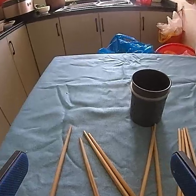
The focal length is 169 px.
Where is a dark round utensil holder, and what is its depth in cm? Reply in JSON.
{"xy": [150, 99], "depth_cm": 30.3}
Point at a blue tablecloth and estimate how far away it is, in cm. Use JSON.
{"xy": [90, 85], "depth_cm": 49.2}
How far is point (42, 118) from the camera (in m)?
0.399
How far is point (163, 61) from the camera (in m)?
0.583
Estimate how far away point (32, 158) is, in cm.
30.9
